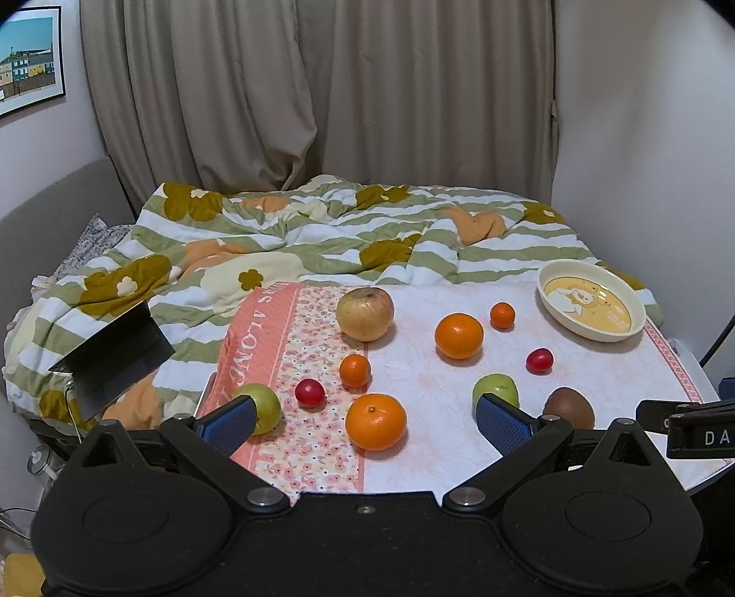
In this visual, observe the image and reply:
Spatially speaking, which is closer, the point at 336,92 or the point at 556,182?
the point at 336,92

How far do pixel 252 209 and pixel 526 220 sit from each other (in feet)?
3.283

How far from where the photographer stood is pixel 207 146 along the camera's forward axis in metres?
1.269

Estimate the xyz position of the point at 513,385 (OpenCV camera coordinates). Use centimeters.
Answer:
(15.1, 6.7, 32.6)

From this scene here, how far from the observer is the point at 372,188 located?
1.347 m

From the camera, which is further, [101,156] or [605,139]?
[101,156]

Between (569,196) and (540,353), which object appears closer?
(540,353)

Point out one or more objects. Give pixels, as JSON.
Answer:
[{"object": "small green apple", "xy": [260, 407]}]

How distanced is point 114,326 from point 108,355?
13.4cm

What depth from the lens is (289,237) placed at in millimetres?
1083

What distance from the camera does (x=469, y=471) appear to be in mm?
301

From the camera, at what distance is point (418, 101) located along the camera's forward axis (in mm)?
1286

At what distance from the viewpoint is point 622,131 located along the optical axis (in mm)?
811

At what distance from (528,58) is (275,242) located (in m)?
1.393

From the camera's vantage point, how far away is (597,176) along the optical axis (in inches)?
40.39

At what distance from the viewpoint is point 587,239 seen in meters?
1.180

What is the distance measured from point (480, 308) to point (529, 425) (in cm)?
41.4

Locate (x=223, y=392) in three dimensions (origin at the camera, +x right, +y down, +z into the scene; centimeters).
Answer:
(-16.3, 8.3, 35.8)
